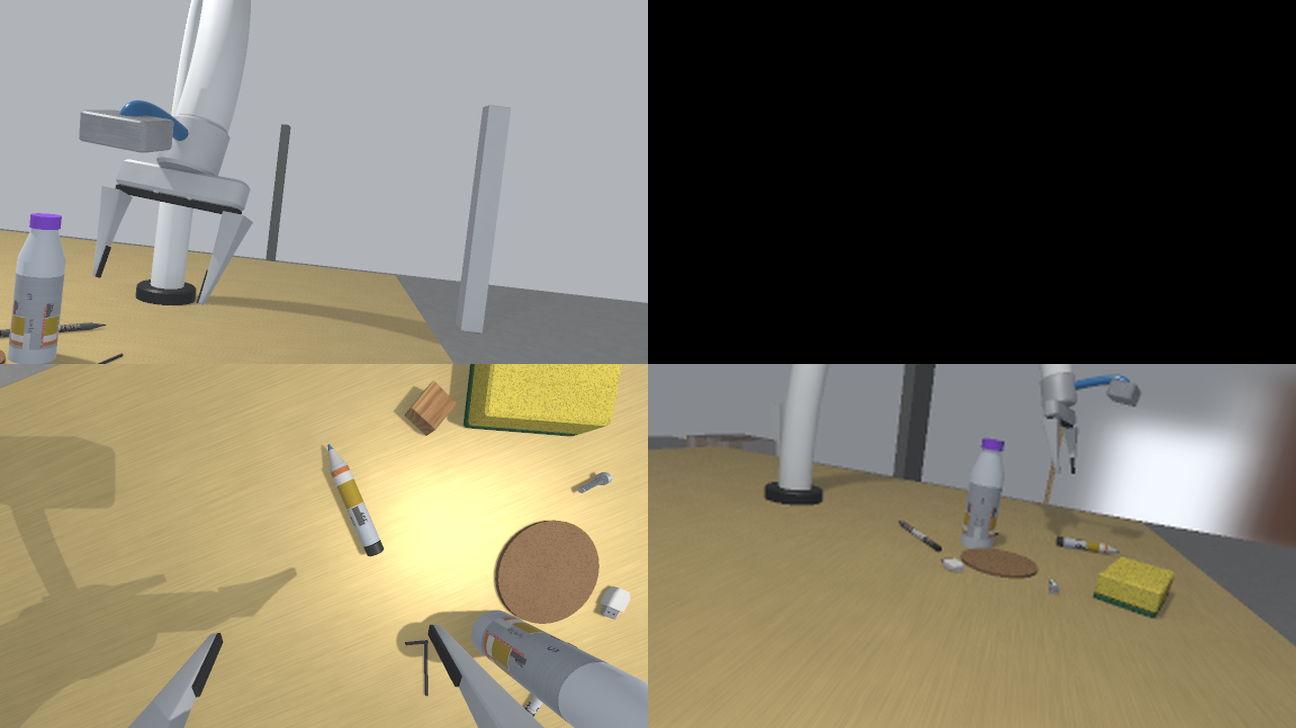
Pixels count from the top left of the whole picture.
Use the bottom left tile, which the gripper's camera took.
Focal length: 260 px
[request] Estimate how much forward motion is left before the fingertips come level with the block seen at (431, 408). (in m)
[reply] ~0.138 m
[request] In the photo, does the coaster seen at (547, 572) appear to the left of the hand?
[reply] nope
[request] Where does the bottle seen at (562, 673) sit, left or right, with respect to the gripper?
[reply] right
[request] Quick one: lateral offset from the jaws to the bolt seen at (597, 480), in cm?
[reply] 24.9 cm right
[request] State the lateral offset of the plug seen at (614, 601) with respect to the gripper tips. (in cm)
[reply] 27.9 cm right
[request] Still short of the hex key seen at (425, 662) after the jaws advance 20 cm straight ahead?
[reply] nope
